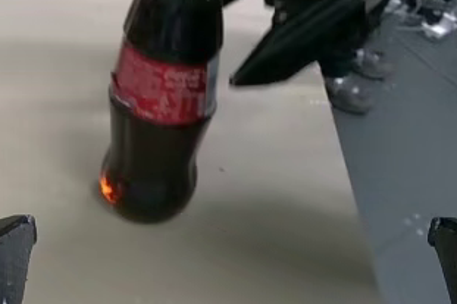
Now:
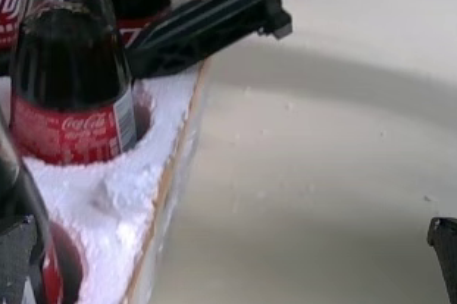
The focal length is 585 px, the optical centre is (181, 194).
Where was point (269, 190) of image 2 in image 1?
[61, 183]
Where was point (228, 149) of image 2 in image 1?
[14, 144]
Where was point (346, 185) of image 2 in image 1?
hidden
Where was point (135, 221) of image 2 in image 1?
out of view
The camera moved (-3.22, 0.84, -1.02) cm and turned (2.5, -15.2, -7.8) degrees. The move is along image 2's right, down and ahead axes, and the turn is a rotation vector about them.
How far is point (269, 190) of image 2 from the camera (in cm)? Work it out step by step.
Same point in image 1: (61, 183)
Lens distortion: small
With the camera's turn undone = (61, 183) rotated by (-2.5, 15.2, 7.8) degrees = (218, 203)
Shift in x = 218 - 269 = -51 px
Pixels from centre = 218 - 181 = 37 px
Depth = (focal length * move right - pixels from centre * move ahead) / shift = (585 * (-3.22) - 37 * (-1.02)) / (-51) = (-1883.7 - (-37.74)) / (-51) = -1845.96 / (-51) = 36.2 cm
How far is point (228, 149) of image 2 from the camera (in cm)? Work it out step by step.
Same point in image 1: (14, 144)
Lens distortion: small
With the camera's turn undone = (14, 144) rotated by (-2.5, 15.2, 7.8) degrees = (180, 160)
Shift in x = 180 - 228 = -48 px
Pixels from centre = 180 - 181 = -1 px
Depth = (focal length * move right - pixels from centre * move ahead) / shift = (585 * (-3.22) - (-1) * (-1.02)) / (-48) = (-1883.7 - 1.02) / (-48) = -1884.72 / (-48) = 39.3 cm
